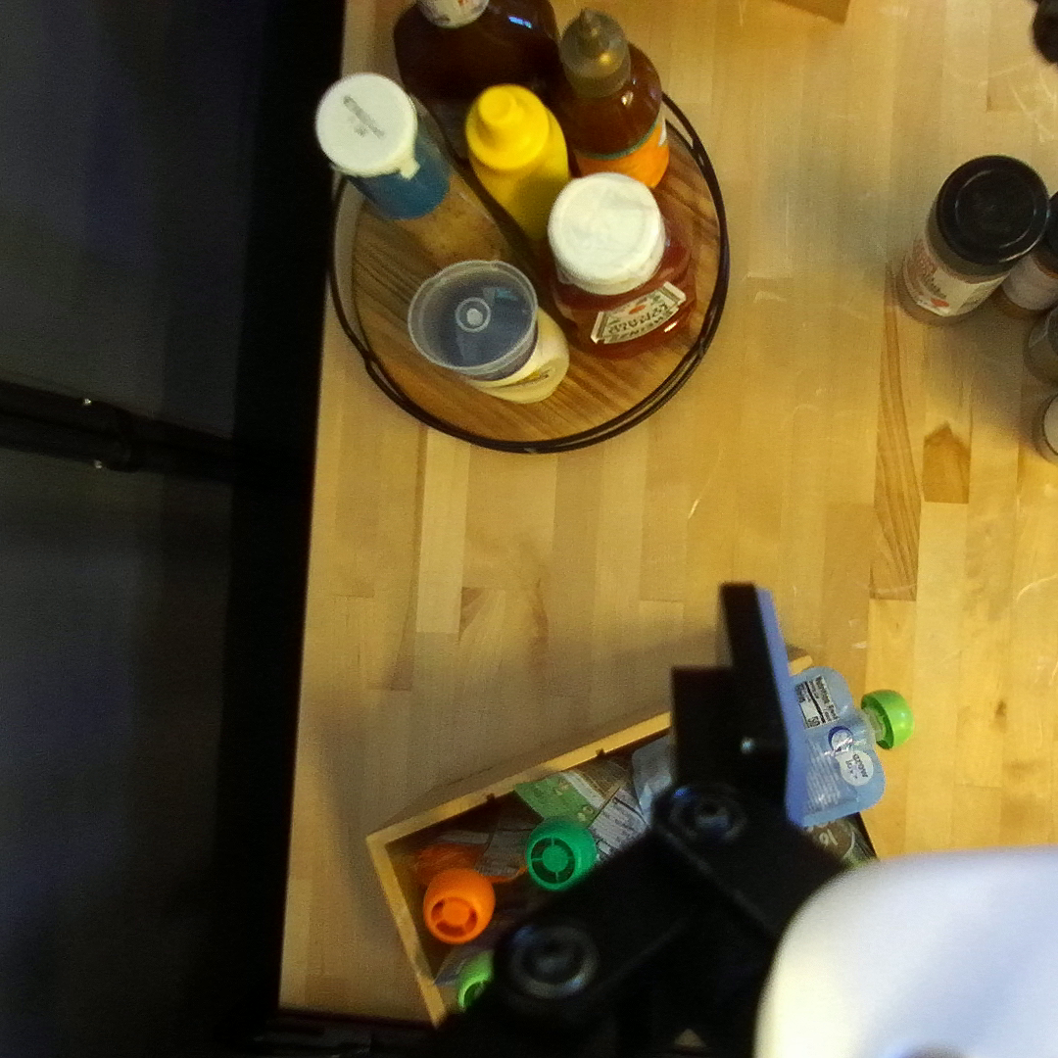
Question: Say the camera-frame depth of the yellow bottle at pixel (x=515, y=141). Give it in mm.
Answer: About 482 mm

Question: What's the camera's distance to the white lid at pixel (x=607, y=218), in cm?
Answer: About 46.8 cm

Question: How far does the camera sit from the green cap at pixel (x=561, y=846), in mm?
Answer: About 478 mm

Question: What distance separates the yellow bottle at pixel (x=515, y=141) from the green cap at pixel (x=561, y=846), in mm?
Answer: About 330 mm

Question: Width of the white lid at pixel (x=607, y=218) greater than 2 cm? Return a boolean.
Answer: True

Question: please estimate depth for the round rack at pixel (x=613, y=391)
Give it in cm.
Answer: About 62.4 cm

